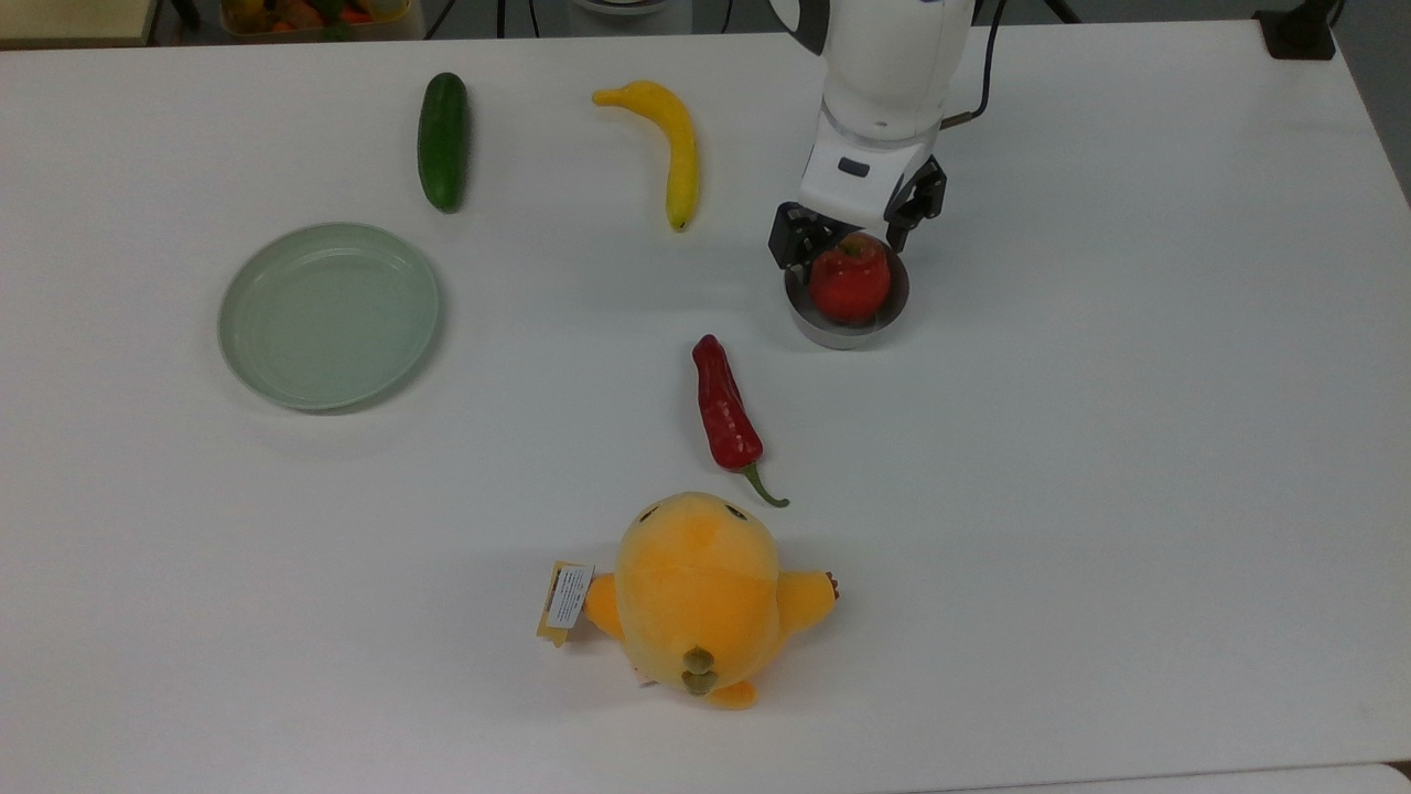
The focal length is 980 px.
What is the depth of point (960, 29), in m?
0.61
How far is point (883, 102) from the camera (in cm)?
64.9
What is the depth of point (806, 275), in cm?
86.7
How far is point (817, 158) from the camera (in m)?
0.69
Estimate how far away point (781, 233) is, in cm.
81.4
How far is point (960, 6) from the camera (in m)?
0.59
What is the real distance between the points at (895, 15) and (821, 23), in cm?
7.6
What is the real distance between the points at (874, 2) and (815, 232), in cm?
26.0
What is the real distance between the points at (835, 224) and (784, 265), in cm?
5.6
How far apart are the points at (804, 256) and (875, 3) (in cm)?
27.6
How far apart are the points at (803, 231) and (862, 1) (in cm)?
22.9
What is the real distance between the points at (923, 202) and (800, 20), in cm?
24.8
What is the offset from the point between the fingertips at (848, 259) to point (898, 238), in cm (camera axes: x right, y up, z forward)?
4.3, 1.6, -1.7
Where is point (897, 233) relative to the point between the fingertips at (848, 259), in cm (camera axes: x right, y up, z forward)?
4.2, 2.1, -1.7
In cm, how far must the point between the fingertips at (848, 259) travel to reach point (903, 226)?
5.8
